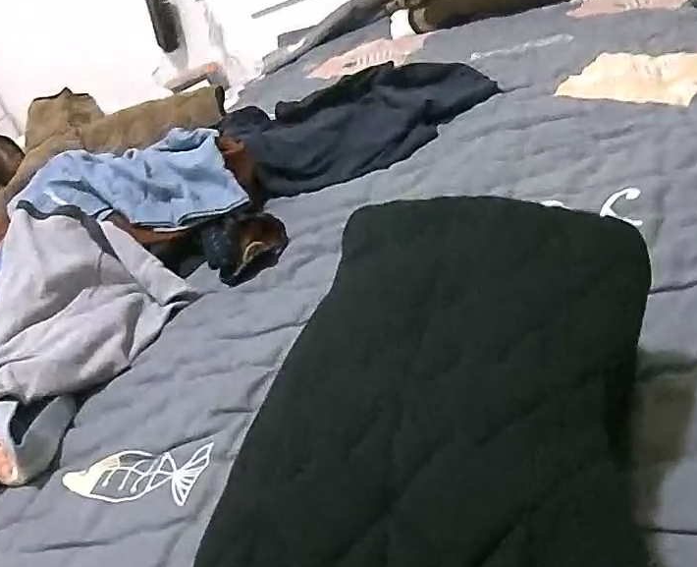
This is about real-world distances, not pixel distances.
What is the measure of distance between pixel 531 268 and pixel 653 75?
0.608 metres

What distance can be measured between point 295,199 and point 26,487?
433 mm

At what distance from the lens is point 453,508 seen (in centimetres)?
25.6

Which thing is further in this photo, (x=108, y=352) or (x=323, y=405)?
(x=108, y=352)

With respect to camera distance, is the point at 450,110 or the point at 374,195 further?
the point at 450,110

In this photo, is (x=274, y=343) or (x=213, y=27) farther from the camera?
(x=213, y=27)

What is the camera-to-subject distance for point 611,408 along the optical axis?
0.298m

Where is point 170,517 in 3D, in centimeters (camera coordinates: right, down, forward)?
(-11.5, 14.3, 43.4)

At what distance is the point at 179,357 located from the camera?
1.986 ft

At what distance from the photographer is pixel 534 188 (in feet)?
2.089

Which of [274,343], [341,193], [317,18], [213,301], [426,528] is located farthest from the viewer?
[317,18]

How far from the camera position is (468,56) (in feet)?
3.791

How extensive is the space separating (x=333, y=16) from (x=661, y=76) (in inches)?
41.69

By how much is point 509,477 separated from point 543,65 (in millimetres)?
847

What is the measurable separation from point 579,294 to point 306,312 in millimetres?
302

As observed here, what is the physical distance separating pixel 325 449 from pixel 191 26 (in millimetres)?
2005

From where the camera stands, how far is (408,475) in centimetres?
27.4

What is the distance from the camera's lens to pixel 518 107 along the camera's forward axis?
85.9 centimetres

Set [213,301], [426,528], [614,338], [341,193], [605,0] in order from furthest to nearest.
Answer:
[605,0]
[341,193]
[213,301]
[614,338]
[426,528]

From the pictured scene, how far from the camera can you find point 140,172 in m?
0.798

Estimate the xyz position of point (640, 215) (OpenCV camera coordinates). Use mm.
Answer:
(221, -57, 529)

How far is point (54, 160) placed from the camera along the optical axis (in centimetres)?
86.9

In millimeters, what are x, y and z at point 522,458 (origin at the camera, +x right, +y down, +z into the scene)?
(66, 65, 265)
